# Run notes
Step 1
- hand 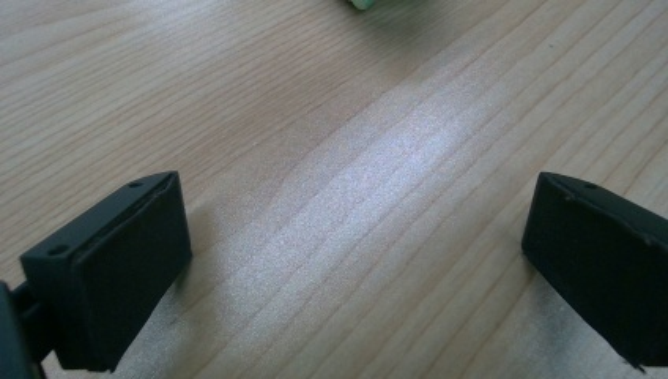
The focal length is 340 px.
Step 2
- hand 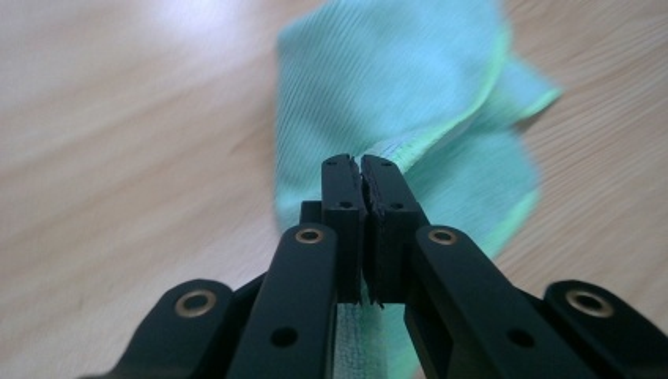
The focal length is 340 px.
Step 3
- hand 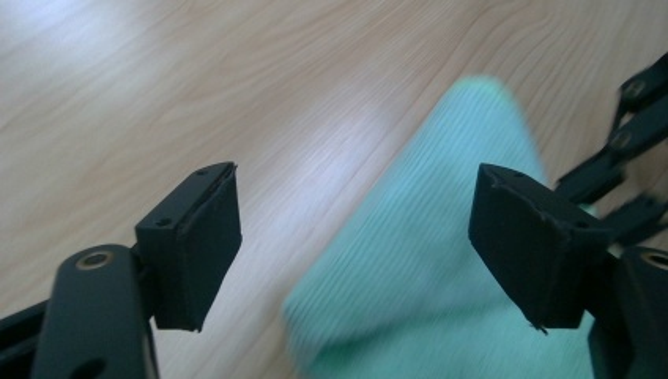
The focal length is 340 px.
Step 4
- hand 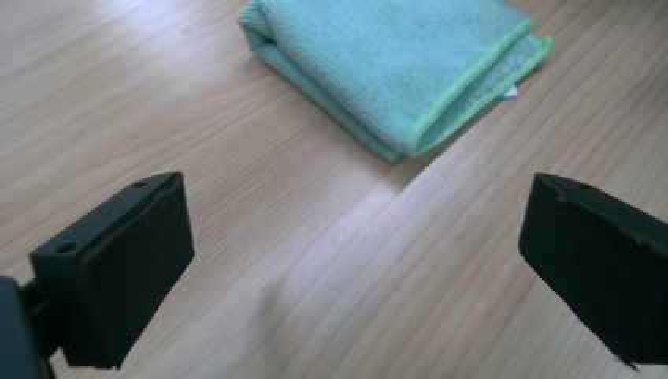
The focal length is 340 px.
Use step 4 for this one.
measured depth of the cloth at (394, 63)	6.4 inches
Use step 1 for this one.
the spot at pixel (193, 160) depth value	4.2 inches
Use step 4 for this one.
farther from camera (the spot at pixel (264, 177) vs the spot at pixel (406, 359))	The spot at pixel (264, 177)
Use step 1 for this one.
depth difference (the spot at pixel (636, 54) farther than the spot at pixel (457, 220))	1.0 inches
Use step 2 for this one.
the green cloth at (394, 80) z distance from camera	6.8 inches
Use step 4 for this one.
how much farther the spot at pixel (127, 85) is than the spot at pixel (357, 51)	1.2 inches
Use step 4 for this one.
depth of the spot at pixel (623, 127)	6.6 inches
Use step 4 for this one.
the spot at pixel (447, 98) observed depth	6.0 inches
